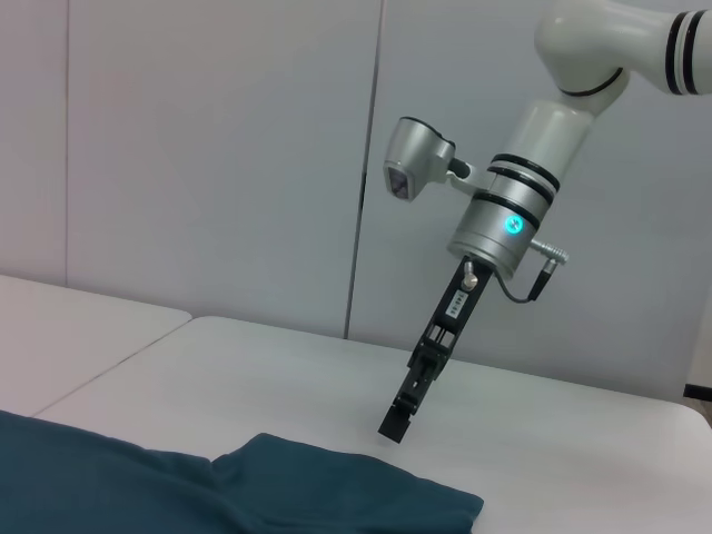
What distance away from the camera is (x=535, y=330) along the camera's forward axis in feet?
2.580

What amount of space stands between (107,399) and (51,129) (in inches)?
16.60

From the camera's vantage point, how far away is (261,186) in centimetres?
82.1

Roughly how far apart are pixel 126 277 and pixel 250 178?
0.221 metres

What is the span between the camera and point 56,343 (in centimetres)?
72.4

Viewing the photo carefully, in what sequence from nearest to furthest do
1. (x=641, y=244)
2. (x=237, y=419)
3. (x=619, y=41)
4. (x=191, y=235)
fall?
(x=619, y=41)
(x=237, y=419)
(x=641, y=244)
(x=191, y=235)

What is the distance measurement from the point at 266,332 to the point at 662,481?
0.452 meters

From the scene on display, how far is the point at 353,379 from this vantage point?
27.97 inches

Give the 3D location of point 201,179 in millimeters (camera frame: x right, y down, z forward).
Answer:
(-181, -114, 837)

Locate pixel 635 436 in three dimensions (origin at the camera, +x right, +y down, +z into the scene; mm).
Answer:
(273, 157, 651)

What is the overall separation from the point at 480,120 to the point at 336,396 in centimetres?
33.9

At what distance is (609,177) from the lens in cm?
73.3

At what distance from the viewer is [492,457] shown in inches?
22.84

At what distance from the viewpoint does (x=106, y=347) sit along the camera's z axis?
0.728 metres

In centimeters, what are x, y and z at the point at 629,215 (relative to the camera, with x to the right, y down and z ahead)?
(30.3, -6.1, 73.7)

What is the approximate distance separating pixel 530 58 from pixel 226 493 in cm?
53.2

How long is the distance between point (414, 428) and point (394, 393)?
0.074 meters

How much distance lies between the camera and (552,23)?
0.492 m

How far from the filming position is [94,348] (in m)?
0.722

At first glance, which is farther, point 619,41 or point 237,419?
point 237,419

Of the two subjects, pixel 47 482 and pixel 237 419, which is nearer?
pixel 47 482

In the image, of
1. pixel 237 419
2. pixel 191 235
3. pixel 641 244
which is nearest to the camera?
pixel 237 419

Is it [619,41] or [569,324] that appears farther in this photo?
[569,324]
